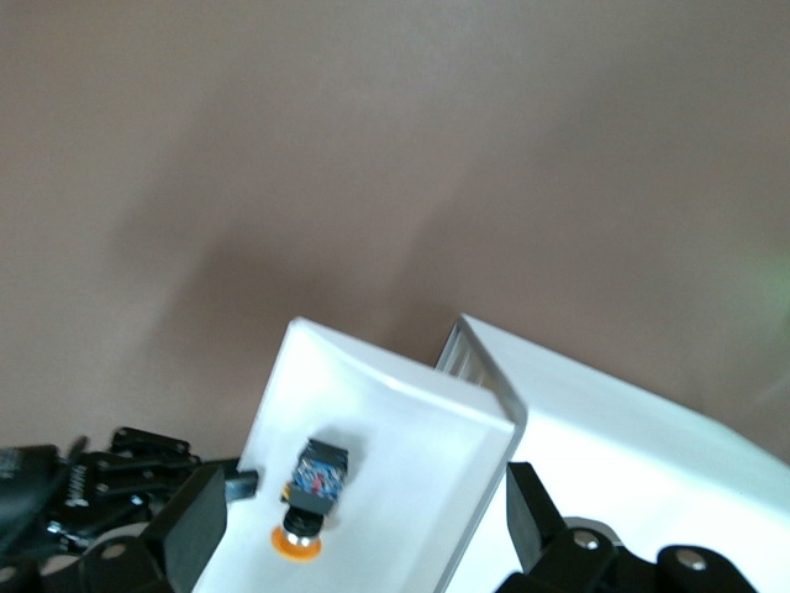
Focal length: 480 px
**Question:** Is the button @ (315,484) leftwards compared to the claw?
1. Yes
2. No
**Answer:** 1. Yes

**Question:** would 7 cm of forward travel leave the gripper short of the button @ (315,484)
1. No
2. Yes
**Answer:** 2. Yes

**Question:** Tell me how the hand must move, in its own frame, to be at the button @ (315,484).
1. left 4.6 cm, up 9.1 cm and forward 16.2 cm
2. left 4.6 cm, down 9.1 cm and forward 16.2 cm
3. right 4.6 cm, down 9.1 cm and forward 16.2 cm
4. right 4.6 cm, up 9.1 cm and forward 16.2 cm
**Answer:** 2. left 4.6 cm, down 9.1 cm and forward 16.2 cm

